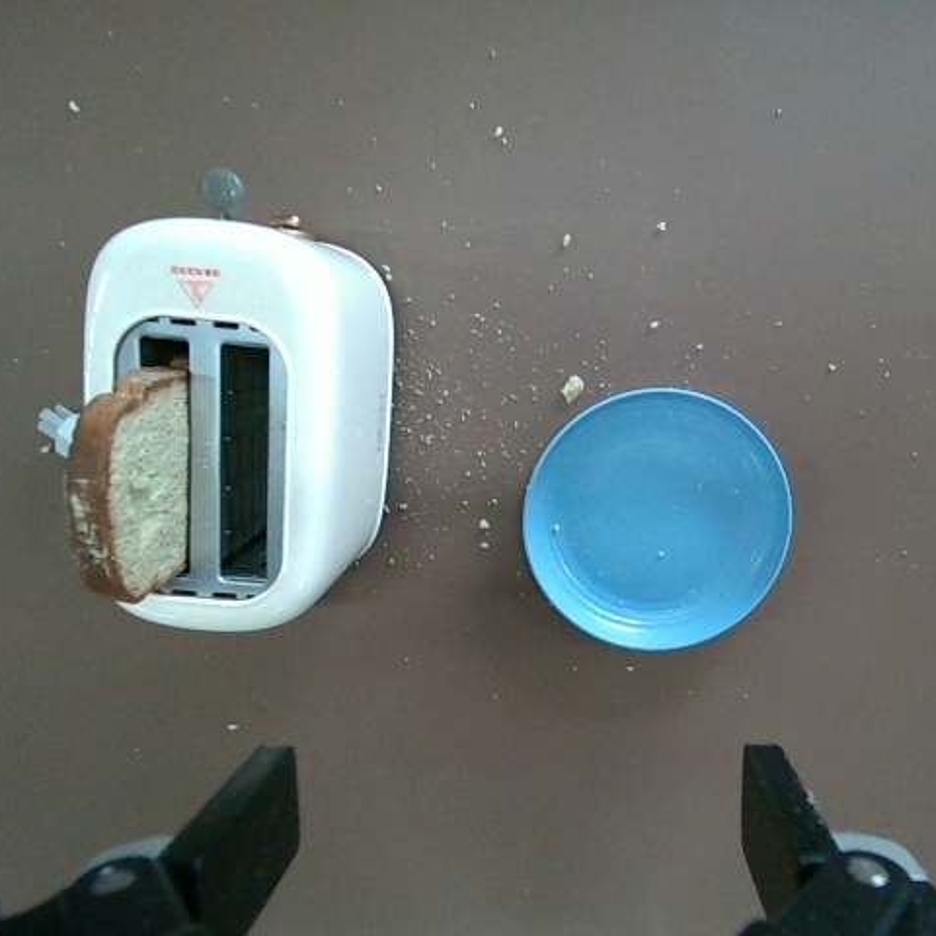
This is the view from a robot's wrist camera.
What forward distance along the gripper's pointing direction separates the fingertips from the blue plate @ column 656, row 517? 40.8 cm
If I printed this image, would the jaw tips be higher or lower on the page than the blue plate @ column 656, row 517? lower
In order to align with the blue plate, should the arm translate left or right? right
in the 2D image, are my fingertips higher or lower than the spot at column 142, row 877 higher
